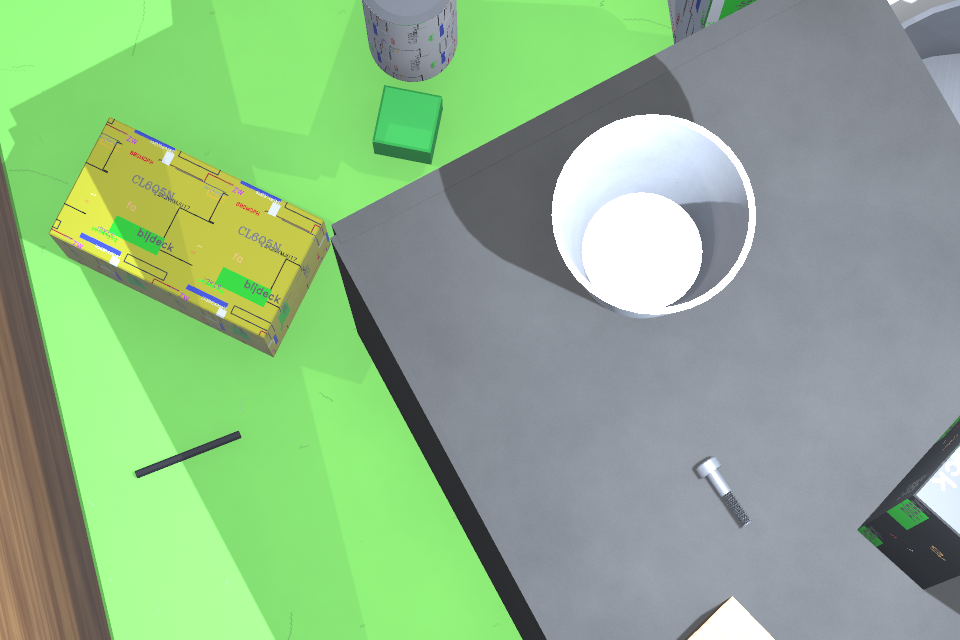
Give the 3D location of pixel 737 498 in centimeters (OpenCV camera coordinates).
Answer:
(12.2, 8.4, 128.2)

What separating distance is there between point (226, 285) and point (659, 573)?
1.181 feet

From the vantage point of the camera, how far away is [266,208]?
152.7cm

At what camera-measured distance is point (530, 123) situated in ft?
4.301

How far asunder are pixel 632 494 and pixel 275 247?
0.329m

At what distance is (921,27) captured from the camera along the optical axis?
4.537 ft

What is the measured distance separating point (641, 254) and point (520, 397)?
0.090 m

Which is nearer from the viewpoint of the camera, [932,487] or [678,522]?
[932,487]

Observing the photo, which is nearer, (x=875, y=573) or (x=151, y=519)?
(x=875, y=573)

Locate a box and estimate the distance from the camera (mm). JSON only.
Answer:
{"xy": [191, 236], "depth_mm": 1525}

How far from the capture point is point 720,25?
1.319 meters

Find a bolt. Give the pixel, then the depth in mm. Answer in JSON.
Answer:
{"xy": [722, 487], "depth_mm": 1274}

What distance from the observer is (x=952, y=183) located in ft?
4.287

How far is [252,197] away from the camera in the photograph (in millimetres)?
1528

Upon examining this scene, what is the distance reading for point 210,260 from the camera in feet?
4.995

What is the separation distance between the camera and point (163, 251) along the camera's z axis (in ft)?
4.998

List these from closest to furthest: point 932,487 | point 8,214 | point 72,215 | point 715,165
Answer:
point 932,487 → point 715,165 → point 72,215 → point 8,214

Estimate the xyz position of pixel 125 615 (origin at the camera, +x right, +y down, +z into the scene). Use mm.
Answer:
(-204, 170, 1566)

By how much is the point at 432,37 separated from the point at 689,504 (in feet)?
1.210
